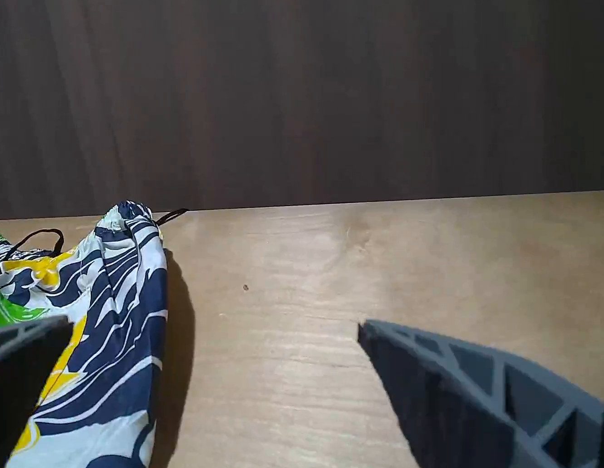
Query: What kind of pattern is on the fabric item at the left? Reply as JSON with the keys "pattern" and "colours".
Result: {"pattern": "bold wavy, leaf-like print", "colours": ["navy blue", "white", "yellow", "green"]}
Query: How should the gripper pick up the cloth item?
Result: Pinch a fold gently and lift slowly
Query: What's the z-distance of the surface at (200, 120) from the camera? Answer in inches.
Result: 42.8 inches.
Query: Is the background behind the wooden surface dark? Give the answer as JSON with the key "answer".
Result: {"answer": "yes"}
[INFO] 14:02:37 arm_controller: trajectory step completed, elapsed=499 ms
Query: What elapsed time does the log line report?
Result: 499 ms
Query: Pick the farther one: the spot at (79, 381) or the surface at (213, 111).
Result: The surface at (213, 111).
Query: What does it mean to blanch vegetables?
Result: Boil briefly, then cool in ice water
